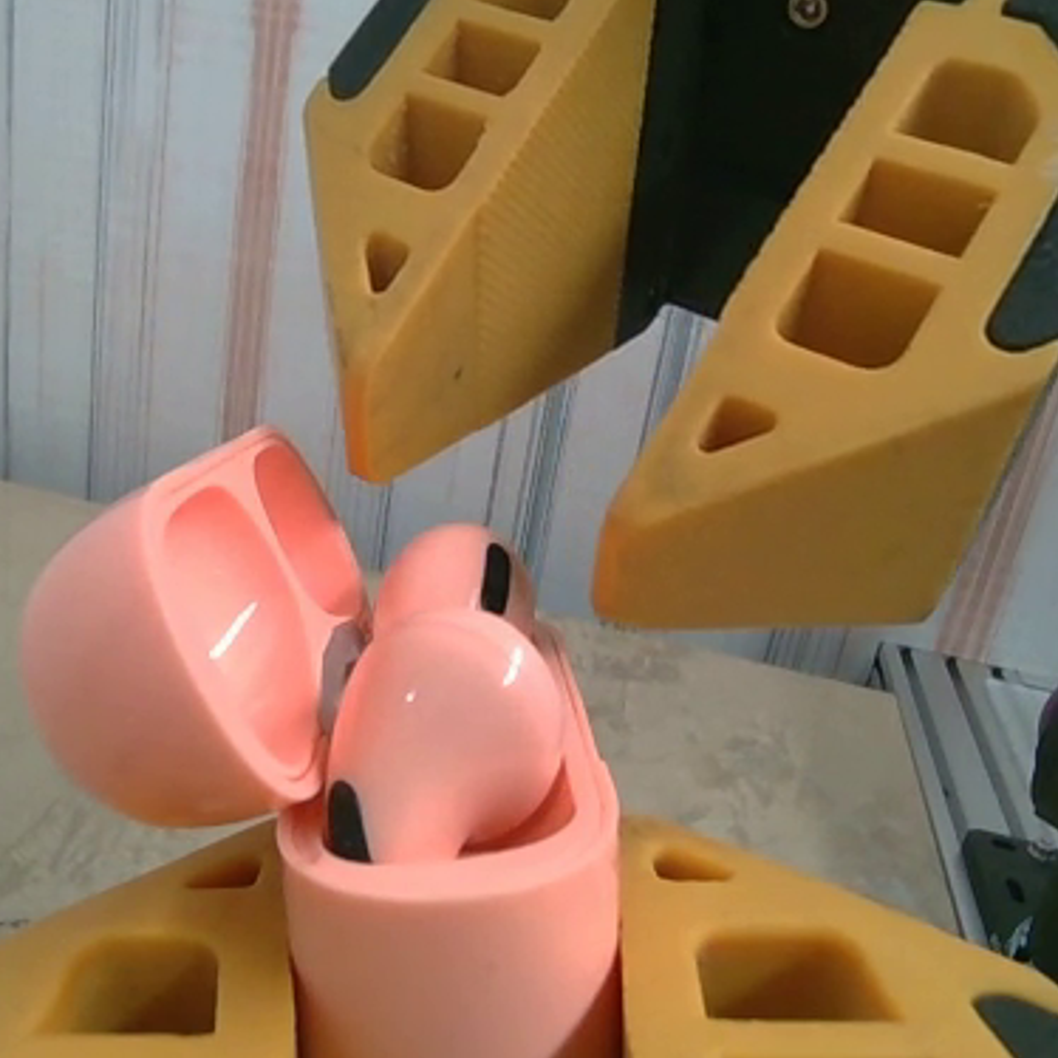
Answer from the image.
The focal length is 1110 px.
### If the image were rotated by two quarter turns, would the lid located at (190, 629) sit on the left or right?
right

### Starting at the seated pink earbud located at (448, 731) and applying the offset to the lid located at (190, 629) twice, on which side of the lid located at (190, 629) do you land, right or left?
left

